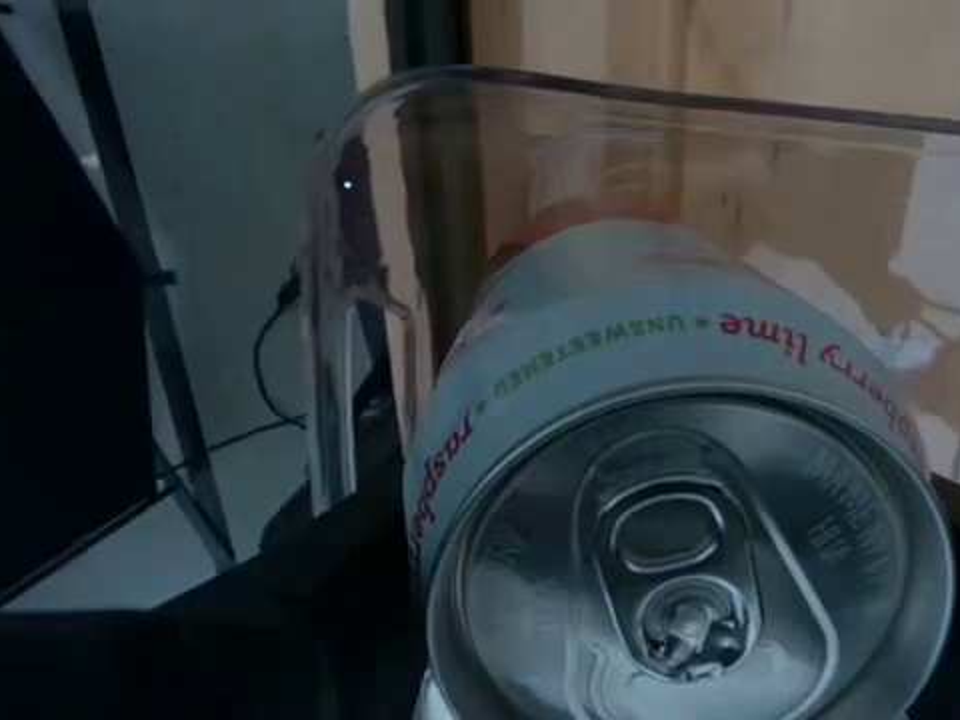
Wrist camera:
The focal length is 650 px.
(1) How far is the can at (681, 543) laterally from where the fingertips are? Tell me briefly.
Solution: Looks like 0.003m right.
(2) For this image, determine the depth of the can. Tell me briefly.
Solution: 0.075m or so.
